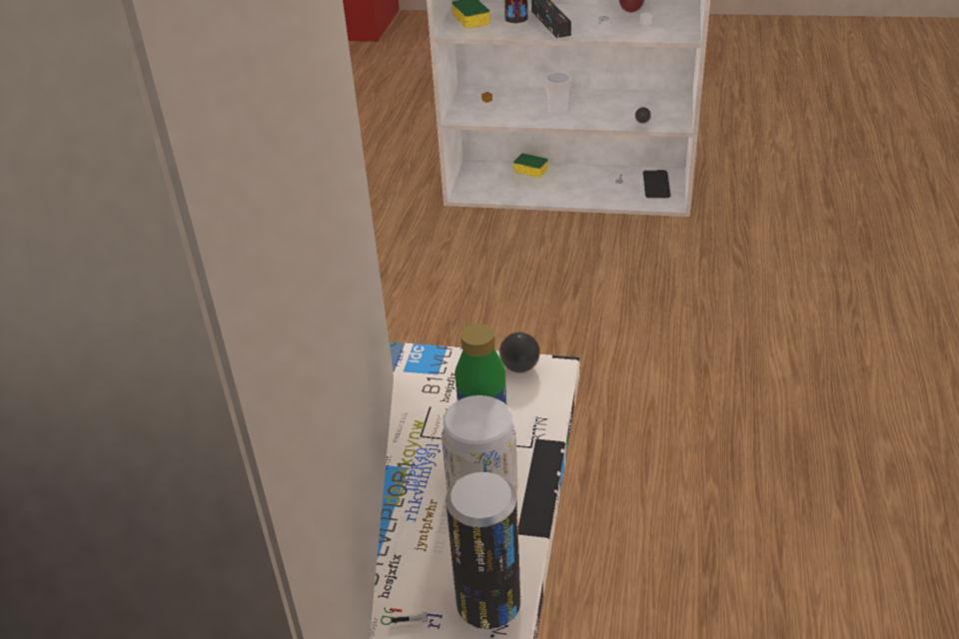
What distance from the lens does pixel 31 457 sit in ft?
1.496

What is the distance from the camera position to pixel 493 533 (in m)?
0.727

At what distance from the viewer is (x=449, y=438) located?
2.797 ft

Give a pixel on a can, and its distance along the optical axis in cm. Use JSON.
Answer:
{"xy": [484, 549], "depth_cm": 73.6}

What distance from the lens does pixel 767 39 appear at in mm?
3702

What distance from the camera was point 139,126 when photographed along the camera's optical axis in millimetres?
353

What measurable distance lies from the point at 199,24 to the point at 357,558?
46.1cm

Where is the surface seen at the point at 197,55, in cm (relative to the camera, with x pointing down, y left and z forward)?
(-10.7, 11.4, 40.2)

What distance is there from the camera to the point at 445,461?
87.9cm

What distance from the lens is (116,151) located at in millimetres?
359

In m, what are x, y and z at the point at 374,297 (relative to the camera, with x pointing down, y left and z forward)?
(-0.021, 0.097, 0.918)

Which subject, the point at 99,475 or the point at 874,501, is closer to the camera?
the point at 99,475

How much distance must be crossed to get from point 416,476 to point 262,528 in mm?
454

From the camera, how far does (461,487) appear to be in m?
0.744

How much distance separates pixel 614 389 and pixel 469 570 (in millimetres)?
1511

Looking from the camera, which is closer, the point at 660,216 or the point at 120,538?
the point at 120,538

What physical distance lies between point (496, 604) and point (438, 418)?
257mm

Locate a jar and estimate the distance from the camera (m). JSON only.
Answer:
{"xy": [479, 439], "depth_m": 0.839}

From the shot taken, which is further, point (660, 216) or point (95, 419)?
point (660, 216)
